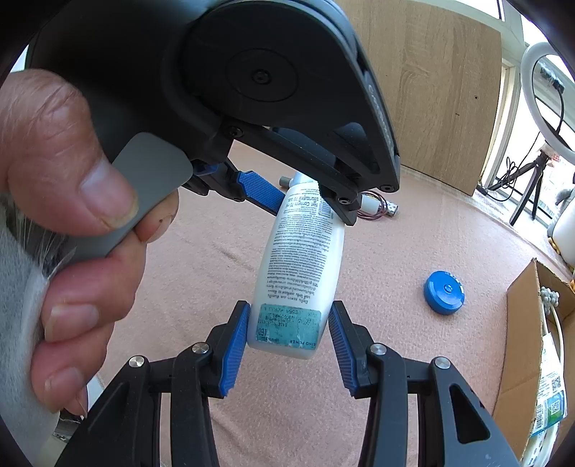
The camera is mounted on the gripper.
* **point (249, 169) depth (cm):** 37.2
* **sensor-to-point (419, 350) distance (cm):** 15.6
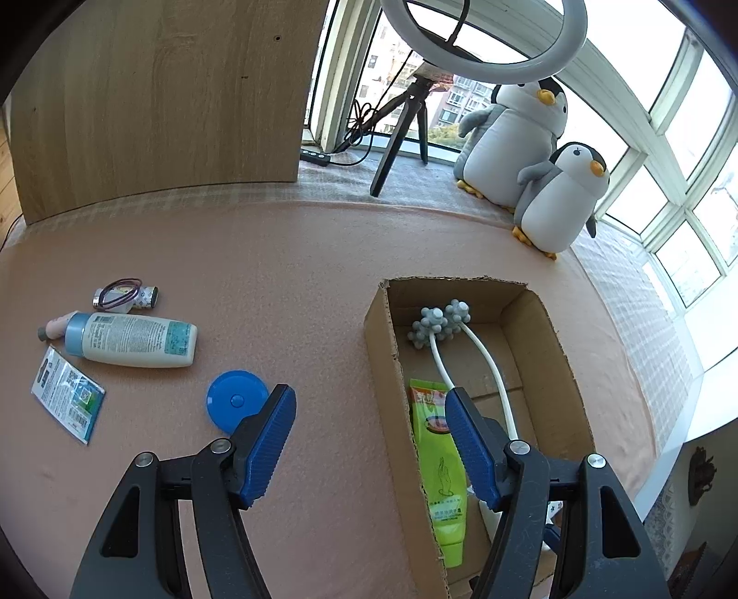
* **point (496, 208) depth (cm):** 46.7
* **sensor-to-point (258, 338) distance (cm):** 22.8
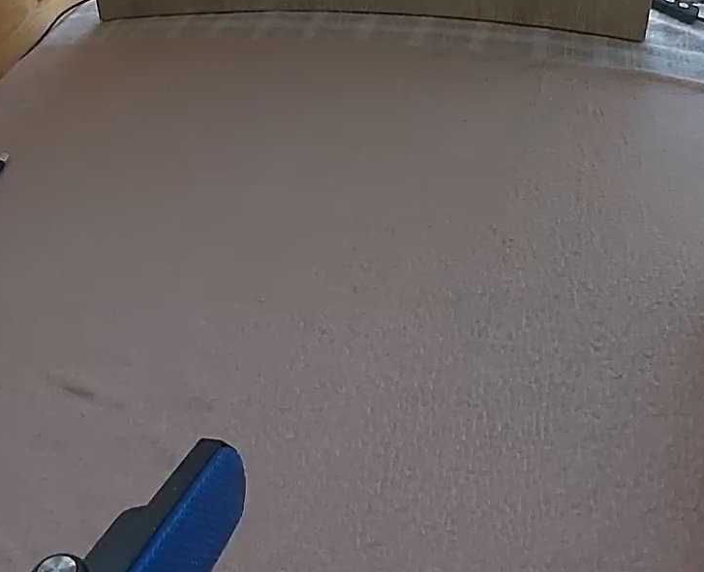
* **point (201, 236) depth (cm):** 34.2
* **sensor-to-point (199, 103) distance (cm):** 42.8
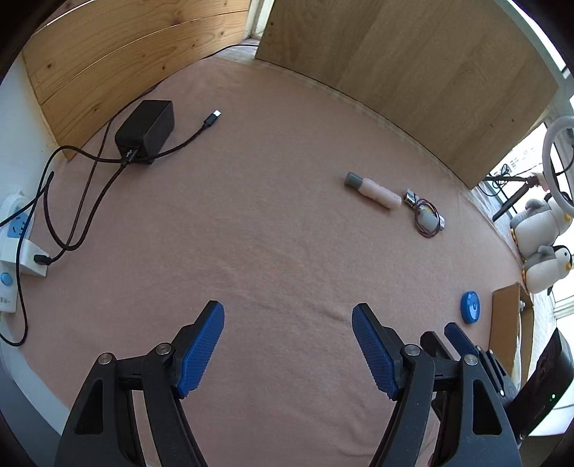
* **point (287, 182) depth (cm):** 21.6
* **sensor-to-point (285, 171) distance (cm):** 22.0
